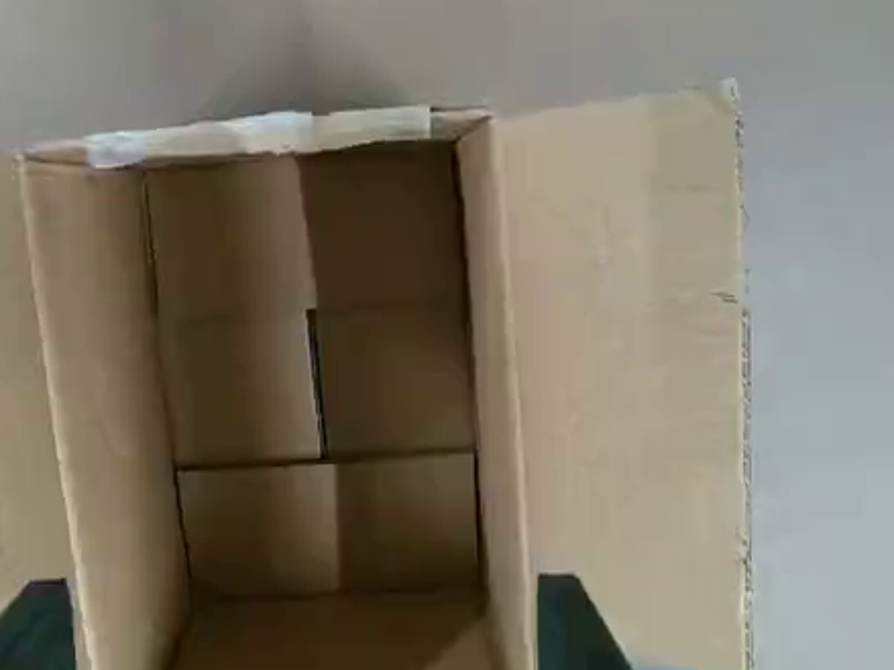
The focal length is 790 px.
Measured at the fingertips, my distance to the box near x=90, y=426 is 30.9 cm.
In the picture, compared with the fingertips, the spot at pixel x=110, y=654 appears lower.
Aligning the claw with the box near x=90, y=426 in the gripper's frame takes 13.8 cm to the left and 4.4 cm down.
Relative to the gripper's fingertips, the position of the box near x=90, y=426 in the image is higher.
